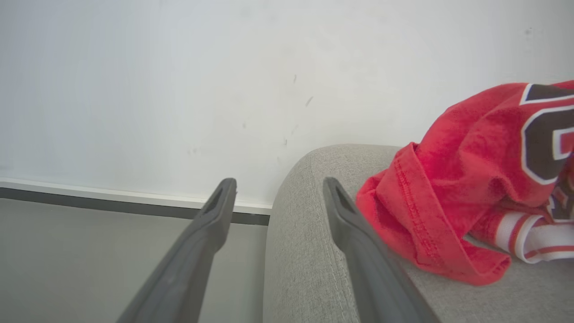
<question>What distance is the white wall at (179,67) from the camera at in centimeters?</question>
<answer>about 38.1 centimetres</answer>
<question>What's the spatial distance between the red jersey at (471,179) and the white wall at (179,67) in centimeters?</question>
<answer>about 44.2 centimetres</answer>
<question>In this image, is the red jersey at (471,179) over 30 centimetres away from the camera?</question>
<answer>no</answer>
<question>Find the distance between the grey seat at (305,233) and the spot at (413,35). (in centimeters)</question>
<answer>about 39.0 centimetres</answer>
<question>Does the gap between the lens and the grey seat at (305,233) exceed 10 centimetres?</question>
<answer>yes</answer>
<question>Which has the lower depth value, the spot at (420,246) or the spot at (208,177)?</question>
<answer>the spot at (420,246)</answer>
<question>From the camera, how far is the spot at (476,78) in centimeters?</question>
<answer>about 40.6 centimetres</answer>
